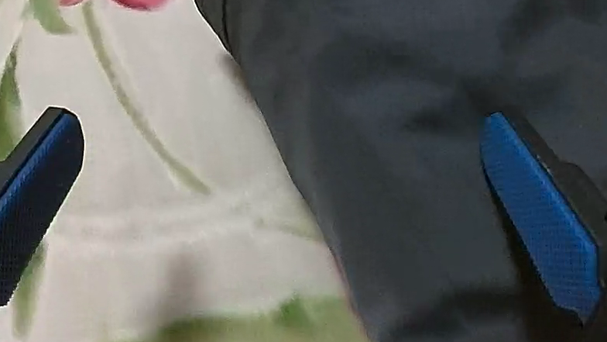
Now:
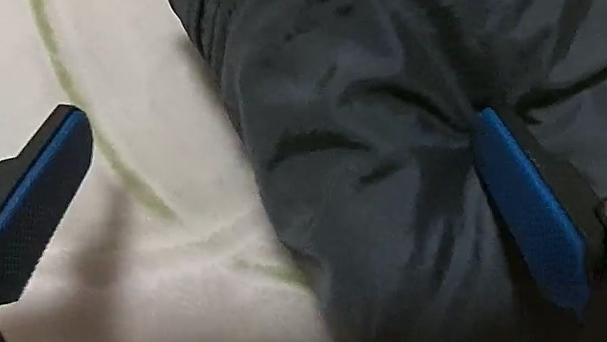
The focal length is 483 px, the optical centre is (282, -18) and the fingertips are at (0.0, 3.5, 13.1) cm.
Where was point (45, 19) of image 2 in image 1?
[104, 55]
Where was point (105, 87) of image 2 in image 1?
[154, 98]
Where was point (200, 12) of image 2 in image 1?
[223, 18]
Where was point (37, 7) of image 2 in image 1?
[97, 46]
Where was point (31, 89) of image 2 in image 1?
[97, 108]
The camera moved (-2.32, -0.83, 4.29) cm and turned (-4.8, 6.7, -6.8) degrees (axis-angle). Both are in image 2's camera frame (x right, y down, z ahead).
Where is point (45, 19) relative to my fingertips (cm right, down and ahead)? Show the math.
Match in image 1: (104, 55)
Lens distortion: noticeable, but triangulation still works here
With the camera's turn undone = (104, 55) rotated by (4.8, -6.7, 6.8) degrees = (33, -9)
Parallax in y = -9 - 19 = -28 px
Pixels from centre = -9 - (-18) = 9 px
Depth = (focal length * move down - pixels from centre * move ahead) / parallax = (483 * (-0.83) - 9 * 4.29) / (-28) = (-400.89 - 38.61) / (-28) = -439.5 / (-28) = 15.7 cm
Right of the camera ≈ -8.5 cm
Down from the camera ≈ 1.3 cm
Offset = (right, down, depth) - fingertips = (-8.5, 1.3, 15.7) - (0.0, 3.5, 13.1) = (-8.5, -2.2, 2.6) cm
Would closing now pinch that exact spot? no
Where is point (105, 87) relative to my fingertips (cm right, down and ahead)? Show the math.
Match in image 1: (154, 98)
Lens distortion: noticeable, but triangulation still works here
With the camera's turn undone = (154, 98) rotated by (4.8, -6.7, 6.8) degrees = (83, 40)
Parallax in y = 40 - 87 = -47 px
Pixels from centre = 40 - (-18) = 58 px
Depth = (focal length * move down - pixels from centre * move ahead) / parallax = (483 * (-0.83) - 58 * 4.29) / (-47) = (-400.89 - 248.82) / (-47) = -649.71 / (-47) = 13.8 cm
Right of the camera ≈ -5.4 cm
Down from the camera ≈ 3.2 cm
Offset = (right, down, depth) - fingertips = (-5.4, 3.2, 13.8) - (0.0, 3.5, 13.1) = (-5.4, -0.3, 0.7) cm
Would closing now pinch that exact spot? no
